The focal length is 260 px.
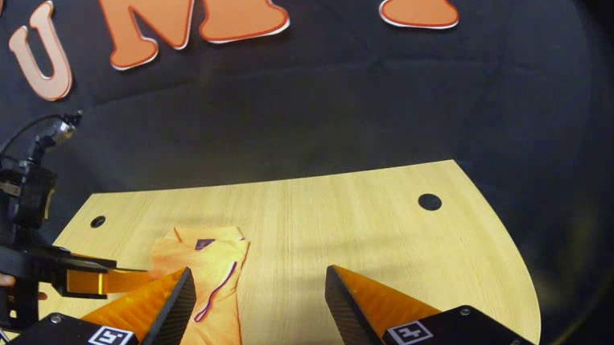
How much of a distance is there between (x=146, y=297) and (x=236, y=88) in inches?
17.10

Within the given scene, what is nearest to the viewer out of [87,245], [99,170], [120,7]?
[120,7]

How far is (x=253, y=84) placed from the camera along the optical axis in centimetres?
44.2

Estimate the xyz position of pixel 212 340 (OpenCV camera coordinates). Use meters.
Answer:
(-0.121, 0.284, 0.284)

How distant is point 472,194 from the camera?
519 millimetres

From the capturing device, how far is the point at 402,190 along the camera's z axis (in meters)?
0.556

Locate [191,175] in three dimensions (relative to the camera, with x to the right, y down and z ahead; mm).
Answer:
(-295, 11, 612)

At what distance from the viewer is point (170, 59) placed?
1.255 feet

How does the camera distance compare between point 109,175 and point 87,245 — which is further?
point 109,175

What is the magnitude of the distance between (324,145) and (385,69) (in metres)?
0.226

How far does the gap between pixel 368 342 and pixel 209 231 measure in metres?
0.476

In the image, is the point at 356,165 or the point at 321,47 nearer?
the point at 321,47

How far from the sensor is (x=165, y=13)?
312 mm

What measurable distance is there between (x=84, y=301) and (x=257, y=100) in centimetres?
62.1

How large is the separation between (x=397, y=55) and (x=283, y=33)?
0.209 m

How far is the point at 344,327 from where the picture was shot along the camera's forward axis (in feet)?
0.348

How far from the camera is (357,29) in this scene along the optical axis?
37.1 centimetres

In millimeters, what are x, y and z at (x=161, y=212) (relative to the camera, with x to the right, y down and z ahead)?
(-356, 118, 559)

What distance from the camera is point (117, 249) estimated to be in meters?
0.451

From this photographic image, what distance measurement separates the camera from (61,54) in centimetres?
31.3

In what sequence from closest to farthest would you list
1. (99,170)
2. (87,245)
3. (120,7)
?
1. (120,7)
2. (87,245)
3. (99,170)

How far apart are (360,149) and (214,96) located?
0.340 m

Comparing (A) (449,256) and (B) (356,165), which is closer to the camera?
(A) (449,256)
